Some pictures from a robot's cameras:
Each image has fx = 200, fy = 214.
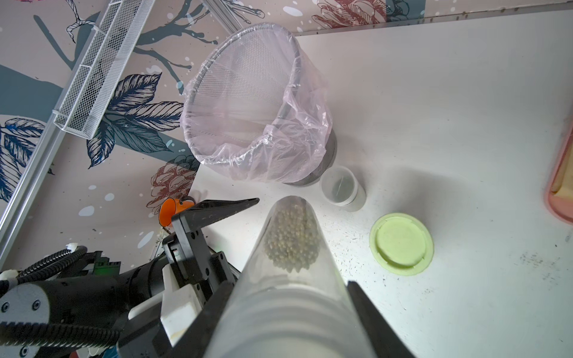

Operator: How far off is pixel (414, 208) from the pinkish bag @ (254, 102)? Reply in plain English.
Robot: Around 40.3 centimeters.
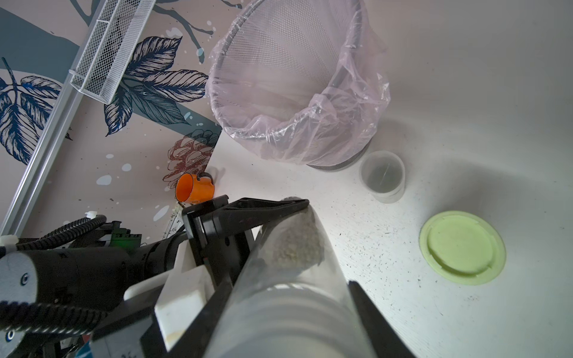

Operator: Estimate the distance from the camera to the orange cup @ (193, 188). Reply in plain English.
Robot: I'd say 60.8 centimeters.
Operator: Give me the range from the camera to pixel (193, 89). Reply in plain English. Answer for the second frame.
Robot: 67.3 centimeters, roughly.
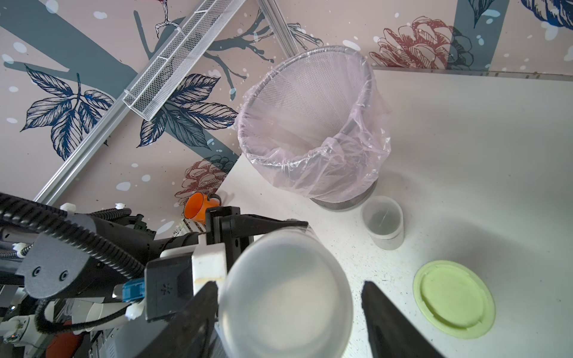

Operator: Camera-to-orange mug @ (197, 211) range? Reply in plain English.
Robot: Roughly 66.5 centimeters.
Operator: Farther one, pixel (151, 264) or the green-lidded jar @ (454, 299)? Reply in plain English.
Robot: The green-lidded jar @ (454, 299) lies farther out.
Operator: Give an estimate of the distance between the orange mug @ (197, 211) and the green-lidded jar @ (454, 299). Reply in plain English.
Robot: About 65.6 centimeters, straight-line.
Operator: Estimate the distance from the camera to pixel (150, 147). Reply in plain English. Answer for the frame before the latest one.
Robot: About 63.4 centimeters from the camera.
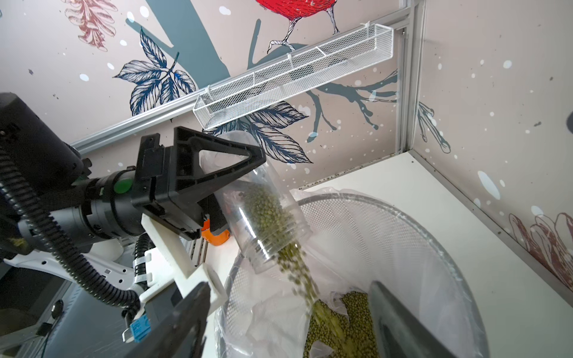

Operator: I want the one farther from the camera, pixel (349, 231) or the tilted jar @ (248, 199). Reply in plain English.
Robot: Pixel (349, 231) is the more distant one.
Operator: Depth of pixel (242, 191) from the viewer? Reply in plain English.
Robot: About 18.1 centimeters from the camera.
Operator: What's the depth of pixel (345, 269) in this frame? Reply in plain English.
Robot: Roughly 34.6 centimeters.
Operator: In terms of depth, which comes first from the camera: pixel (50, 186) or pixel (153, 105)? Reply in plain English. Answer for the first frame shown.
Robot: Pixel (50, 186) sits closer.
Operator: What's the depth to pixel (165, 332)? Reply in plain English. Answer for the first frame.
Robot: The depth is 13.1 centimeters.
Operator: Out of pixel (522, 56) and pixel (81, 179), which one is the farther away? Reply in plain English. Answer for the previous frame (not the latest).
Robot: It would be pixel (81, 179).
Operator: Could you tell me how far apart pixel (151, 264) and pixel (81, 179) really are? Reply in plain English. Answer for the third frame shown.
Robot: About 64.5 centimeters.
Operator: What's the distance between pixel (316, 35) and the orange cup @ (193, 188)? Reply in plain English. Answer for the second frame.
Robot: About 49.8 centimeters apart.
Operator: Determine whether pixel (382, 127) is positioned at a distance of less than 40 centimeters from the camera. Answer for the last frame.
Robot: Nope.
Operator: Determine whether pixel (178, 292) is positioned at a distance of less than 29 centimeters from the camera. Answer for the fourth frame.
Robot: Yep.
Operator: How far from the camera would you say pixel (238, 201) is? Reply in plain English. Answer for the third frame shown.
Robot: It's about 69.0 centimeters away.
